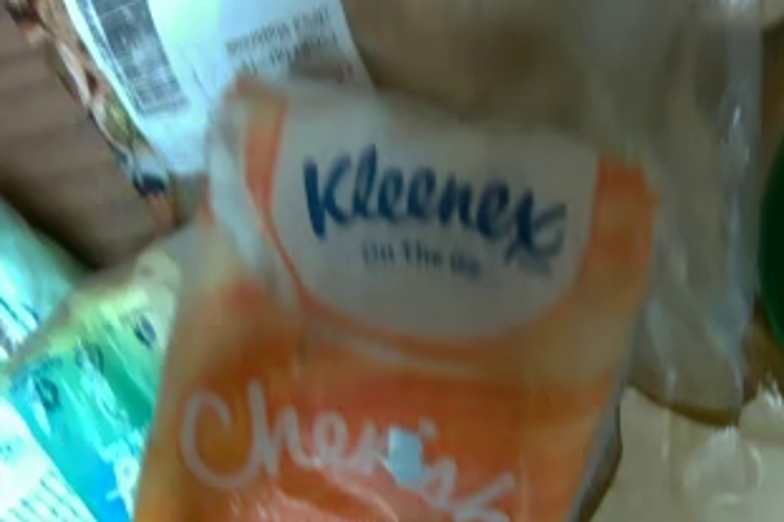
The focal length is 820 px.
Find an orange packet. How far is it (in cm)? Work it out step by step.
Location: (414, 286)
Endpoints: (170, 358), (595, 457)
Span in pixels = sqrt((595 - 170)**2 + (457 - 358)**2) = 436 px
Physical span ~ 5.1 cm
Depth = focal length * physical span / span in pixels = 820 * 5.1 / 436 = 9.6 cm
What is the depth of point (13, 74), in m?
0.165
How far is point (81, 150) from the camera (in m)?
0.170
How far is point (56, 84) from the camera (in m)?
0.165
